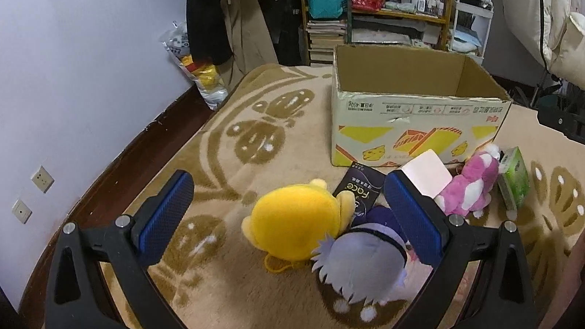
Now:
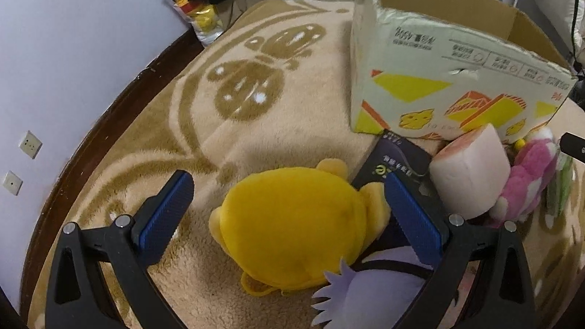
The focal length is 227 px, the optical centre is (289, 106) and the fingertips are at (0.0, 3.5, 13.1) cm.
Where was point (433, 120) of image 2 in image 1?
[386, 153]
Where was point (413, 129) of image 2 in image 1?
[373, 160]
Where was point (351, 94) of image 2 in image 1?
[331, 141]
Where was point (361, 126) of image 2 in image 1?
[337, 161]
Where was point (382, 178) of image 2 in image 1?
[351, 190]
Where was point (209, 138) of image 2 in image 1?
[234, 176]
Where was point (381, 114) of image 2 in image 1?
[349, 152]
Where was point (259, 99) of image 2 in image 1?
[268, 148]
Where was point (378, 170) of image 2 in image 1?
[348, 186]
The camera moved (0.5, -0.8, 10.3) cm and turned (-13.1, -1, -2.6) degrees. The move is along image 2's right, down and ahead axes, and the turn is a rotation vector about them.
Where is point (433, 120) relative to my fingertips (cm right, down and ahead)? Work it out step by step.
Same point in image 1: (386, 153)
Lens distortion: too large to triangulate
Estimated depth ≈ 16.1 cm
Right of the camera ≈ 12.0 cm
Down from the camera ≈ 1.2 cm
From the fingertips = (right, down, depth) - fingertips = (12.0, 1.2, 16.1) - (0.0, 3.5, 13.1) = (12.0, -2.3, 3.0) cm
If I closed now, would that point be between the fingertips? no
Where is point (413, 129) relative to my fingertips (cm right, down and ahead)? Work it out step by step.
Same point in image 1: (373, 160)
Lens distortion: too large to triangulate
Estimated depth ≈ 17.4 cm
Right of the camera ≈ 10.7 cm
Down from the camera ≈ 2.0 cm
From the fingertips = (right, down, depth) - fingertips = (10.7, 2.0, 17.4) - (0.0, 3.5, 13.1) = (10.7, -1.5, 4.3) cm
If I closed now, would that point be between the fingertips? no
